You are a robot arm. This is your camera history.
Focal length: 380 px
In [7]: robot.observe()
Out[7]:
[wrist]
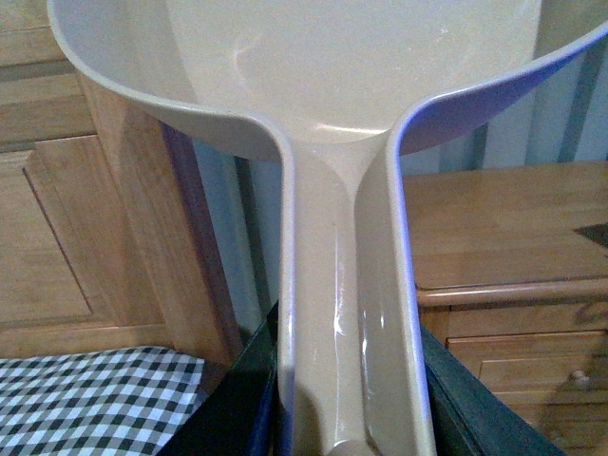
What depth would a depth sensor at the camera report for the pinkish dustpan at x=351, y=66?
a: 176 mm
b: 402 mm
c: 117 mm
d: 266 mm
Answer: a: 176 mm
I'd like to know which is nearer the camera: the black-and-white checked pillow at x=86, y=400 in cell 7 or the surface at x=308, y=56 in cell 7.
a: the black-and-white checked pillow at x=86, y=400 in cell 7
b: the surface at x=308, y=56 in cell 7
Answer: b: the surface at x=308, y=56 in cell 7
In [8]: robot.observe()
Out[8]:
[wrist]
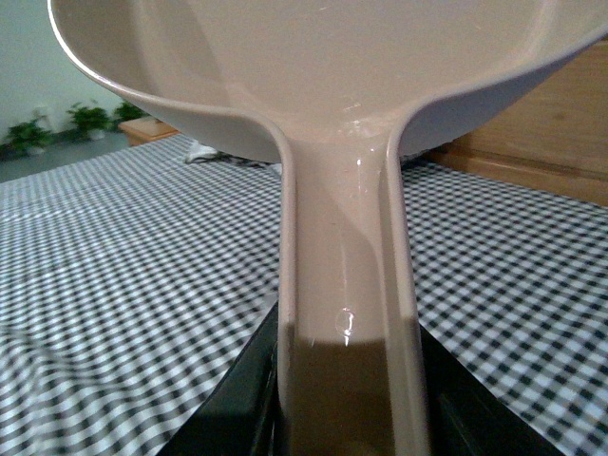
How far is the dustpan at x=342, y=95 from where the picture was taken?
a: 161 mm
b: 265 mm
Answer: a: 161 mm
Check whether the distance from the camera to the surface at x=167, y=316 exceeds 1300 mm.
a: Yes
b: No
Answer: b: No
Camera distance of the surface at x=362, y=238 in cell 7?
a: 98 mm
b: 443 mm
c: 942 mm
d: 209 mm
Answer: a: 98 mm
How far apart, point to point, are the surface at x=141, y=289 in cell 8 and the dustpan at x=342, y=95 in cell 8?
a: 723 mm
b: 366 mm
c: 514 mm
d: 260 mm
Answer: c: 514 mm
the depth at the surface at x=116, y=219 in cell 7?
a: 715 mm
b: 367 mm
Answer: b: 367 mm
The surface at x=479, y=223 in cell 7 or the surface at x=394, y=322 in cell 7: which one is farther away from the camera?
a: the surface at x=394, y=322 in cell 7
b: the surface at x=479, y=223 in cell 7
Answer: b: the surface at x=479, y=223 in cell 7
